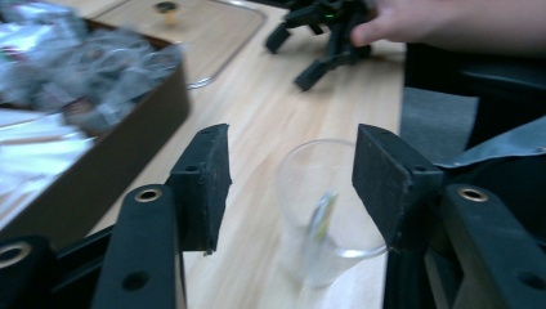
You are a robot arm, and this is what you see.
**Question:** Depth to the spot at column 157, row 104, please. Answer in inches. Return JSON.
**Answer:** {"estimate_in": 10}

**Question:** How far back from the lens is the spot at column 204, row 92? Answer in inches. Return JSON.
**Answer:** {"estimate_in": 13}

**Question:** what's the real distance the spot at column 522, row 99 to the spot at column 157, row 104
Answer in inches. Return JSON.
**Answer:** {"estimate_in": 16}

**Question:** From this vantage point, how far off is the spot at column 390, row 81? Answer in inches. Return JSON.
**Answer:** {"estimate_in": 15}

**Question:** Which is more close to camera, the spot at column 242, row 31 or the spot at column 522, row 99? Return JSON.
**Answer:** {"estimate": "spot at column 522, row 99"}

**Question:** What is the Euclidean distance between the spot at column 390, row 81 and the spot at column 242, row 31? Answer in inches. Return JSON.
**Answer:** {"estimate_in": 9}

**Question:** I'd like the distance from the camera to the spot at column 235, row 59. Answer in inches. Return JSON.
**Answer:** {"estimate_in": 15}

